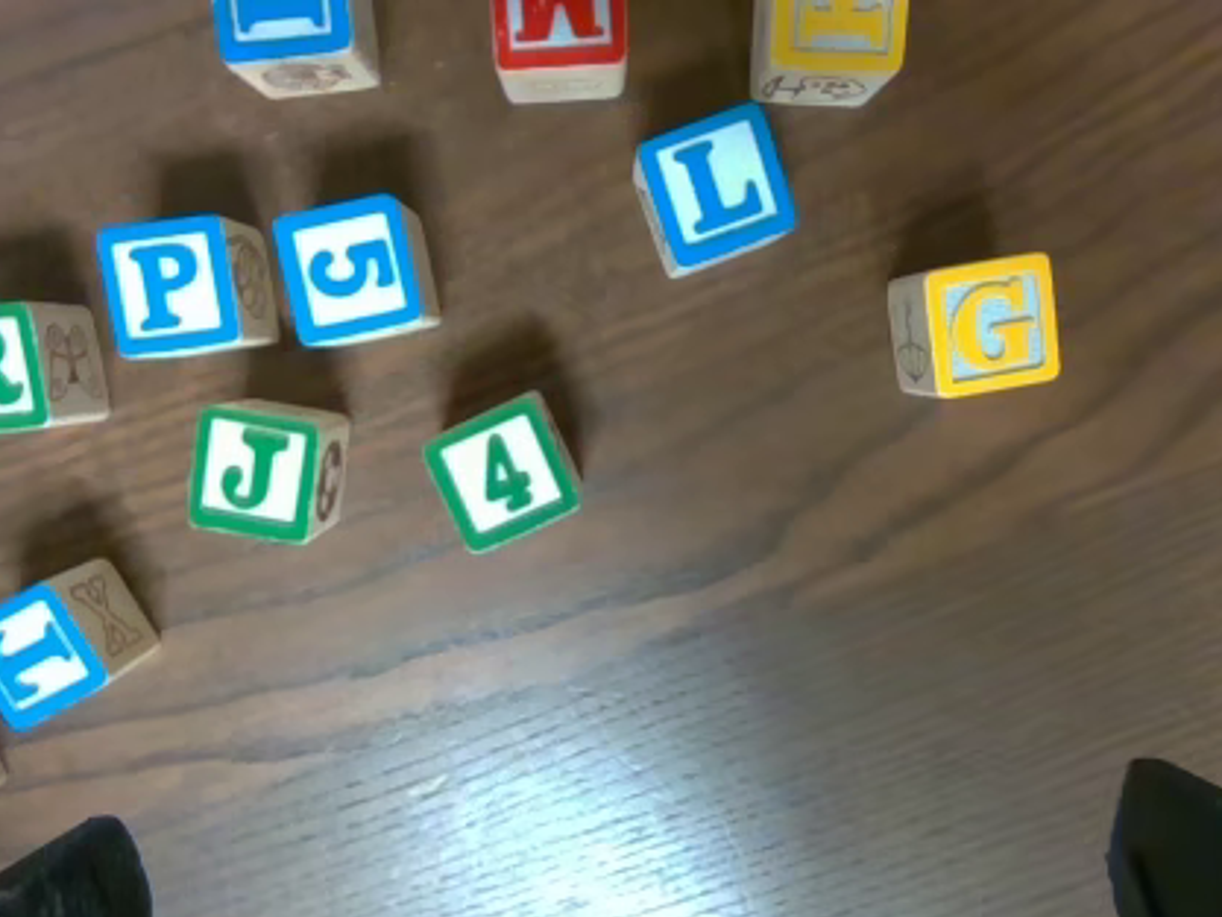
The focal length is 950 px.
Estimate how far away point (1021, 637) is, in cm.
26.9
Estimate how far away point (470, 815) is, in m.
0.28
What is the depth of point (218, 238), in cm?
22.0
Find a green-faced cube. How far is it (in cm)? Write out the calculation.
Position in the image: (10, 364)
Opposite edges: (2, 307), (19, 431)
Apparent size = √((19 − 2)² + (431 − 307)²) = 125 px
Actual size ≈ 3.0 cm
Depth = focal length × actual size ÷ apparent size = 950 × 3.0 ÷ 125 = 22.8 cm
